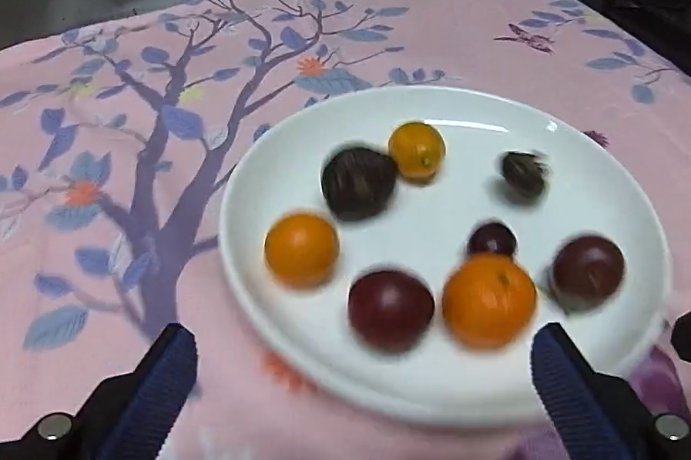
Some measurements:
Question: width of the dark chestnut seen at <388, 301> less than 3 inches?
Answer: yes

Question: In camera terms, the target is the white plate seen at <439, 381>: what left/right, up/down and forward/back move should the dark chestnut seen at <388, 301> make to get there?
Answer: right by 0.9 inches / down by 1.5 inches / forward by 0.2 inches

